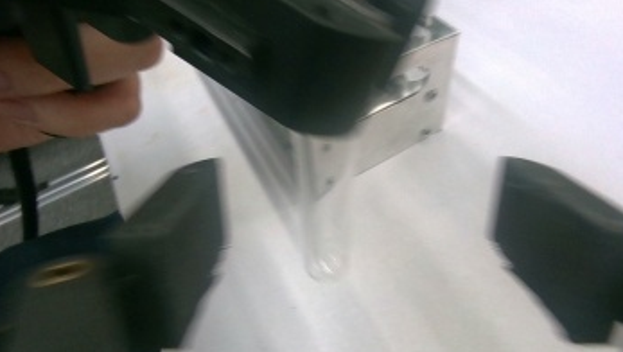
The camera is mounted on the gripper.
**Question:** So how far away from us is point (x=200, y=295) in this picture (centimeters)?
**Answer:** 8.3

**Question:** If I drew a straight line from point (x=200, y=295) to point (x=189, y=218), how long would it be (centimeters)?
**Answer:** 1.8

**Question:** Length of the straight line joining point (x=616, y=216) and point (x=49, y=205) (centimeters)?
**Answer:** 132.8

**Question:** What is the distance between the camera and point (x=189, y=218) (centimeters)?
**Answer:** 7.9

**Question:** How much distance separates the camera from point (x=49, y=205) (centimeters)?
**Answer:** 113.0

